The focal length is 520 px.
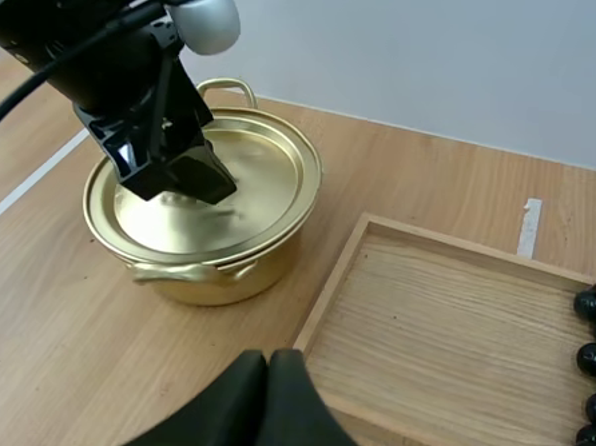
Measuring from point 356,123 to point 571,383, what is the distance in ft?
1.044

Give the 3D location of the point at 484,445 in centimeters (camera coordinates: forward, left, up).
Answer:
(29.7, -11.0, -13.2)

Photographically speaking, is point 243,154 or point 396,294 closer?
point 396,294

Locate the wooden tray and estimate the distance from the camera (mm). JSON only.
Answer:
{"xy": [432, 319], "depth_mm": 358}

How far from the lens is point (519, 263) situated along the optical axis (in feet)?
1.204

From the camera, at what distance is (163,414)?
13.20 inches

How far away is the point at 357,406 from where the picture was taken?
305mm

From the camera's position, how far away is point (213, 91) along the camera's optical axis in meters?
0.587

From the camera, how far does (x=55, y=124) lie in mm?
562

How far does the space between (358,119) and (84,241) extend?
28.6cm

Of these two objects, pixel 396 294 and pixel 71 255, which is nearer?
pixel 396 294

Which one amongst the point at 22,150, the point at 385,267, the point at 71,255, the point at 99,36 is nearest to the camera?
the point at 99,36

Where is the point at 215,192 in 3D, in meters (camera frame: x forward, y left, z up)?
(0.355, 0.055, 0.020)

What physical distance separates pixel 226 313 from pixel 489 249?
0.660ft

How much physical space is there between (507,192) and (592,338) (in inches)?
6.09

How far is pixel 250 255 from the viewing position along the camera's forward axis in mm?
331

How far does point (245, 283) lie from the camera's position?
1.198ft

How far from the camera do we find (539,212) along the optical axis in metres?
0.430
